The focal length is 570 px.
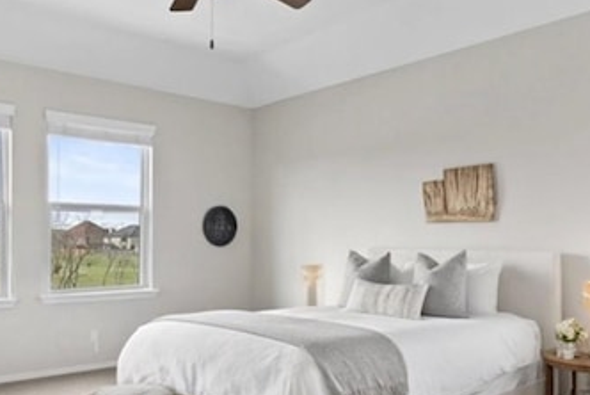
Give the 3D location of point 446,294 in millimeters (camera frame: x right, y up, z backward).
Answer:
(1086, -692, -3935)

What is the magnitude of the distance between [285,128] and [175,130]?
120cm

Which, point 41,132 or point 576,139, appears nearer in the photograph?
point 576,139

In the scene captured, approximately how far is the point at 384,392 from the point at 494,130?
262 cm

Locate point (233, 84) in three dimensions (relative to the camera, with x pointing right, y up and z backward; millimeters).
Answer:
(-676, 1263, -6793)

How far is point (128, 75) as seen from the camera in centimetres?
604

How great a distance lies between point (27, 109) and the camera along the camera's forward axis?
18.0 feet

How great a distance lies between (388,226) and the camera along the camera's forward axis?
5355mm

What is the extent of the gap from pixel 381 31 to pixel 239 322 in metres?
3.10

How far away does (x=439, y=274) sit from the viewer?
4.02 metres

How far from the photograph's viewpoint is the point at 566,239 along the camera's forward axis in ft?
13.2

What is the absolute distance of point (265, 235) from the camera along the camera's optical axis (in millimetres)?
6803

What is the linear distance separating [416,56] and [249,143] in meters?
2.59

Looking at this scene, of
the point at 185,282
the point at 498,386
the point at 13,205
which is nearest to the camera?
the point at 498,386

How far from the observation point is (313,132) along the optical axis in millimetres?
6255

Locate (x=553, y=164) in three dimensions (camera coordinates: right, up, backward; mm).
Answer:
(1927, 242, -4134)

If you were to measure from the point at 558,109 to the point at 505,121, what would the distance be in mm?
435

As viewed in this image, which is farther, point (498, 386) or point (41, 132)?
point (41, 132)

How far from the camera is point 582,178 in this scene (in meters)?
3.96

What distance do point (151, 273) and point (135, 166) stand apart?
112 centimetres

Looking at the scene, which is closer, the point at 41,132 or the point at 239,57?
the point at 41,132

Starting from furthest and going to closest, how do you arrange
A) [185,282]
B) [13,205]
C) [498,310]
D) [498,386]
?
[185,282] > [13,205] > [498,310] > [498,386]

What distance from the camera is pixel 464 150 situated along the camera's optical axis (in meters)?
4.74
